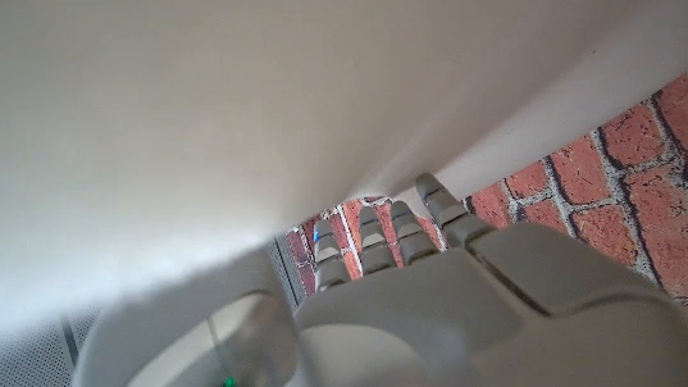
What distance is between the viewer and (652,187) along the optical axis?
426mm

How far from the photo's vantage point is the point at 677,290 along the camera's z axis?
42.2 centimetres

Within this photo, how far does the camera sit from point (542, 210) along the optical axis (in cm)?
49.2

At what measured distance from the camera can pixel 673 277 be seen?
1.388 ft

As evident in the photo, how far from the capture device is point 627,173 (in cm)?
43.7

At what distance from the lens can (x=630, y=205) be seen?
1.438 ft

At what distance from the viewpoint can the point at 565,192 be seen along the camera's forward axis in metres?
0.474

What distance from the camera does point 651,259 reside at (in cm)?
43.3

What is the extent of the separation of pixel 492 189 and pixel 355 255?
33.2cm

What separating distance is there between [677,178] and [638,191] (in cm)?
4.1

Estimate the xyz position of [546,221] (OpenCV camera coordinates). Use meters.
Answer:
(0.342, 0.044, 0.491)

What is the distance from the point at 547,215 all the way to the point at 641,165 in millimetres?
130

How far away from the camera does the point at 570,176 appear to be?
469 millimetres

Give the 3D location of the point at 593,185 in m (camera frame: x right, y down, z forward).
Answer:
(0.389, -0.011, 0.457)

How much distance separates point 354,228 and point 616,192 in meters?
0.468

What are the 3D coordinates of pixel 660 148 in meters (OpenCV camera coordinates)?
(0.447, -0.058, 0.418)
